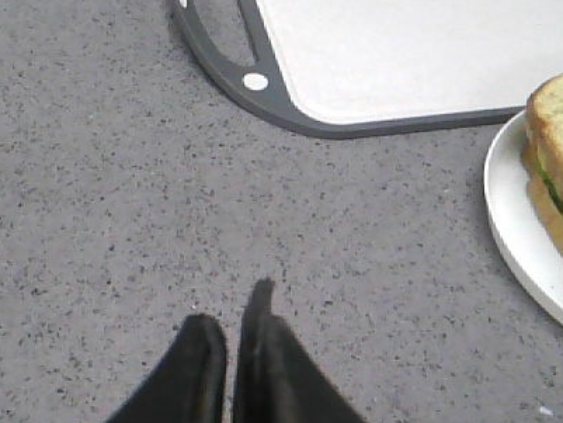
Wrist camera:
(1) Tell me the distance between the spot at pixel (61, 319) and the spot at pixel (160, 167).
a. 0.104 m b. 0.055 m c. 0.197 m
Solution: a. 0.104 m
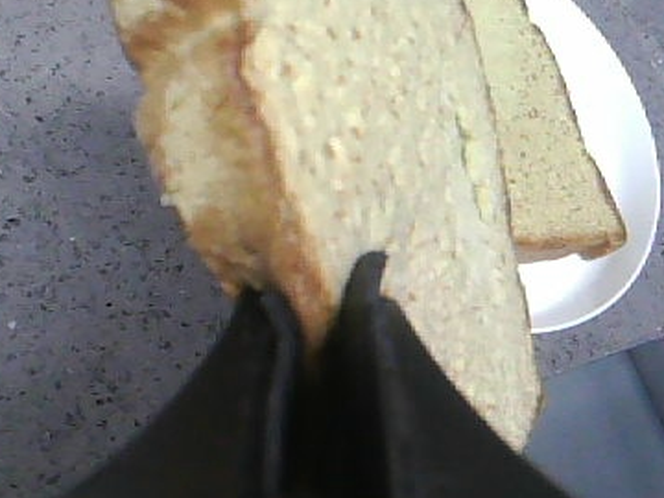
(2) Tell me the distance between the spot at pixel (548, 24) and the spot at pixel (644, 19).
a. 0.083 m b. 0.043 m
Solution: a. 0.083 m
